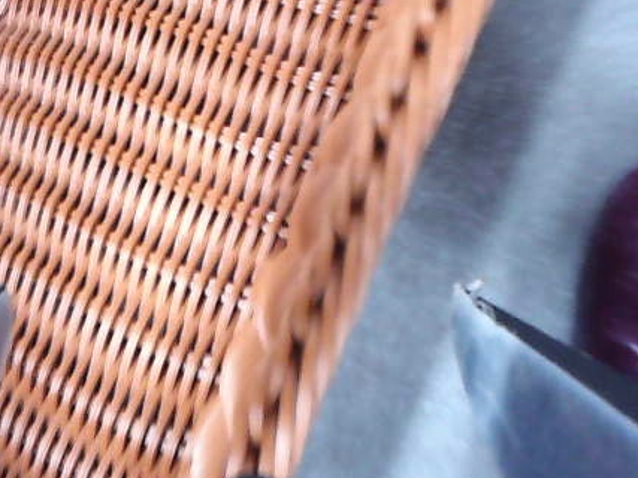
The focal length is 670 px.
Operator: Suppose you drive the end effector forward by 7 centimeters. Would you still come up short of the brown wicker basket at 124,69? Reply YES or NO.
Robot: YES
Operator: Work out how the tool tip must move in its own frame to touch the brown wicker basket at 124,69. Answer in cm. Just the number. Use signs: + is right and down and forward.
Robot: [-3.8, -2.5, 9.9]
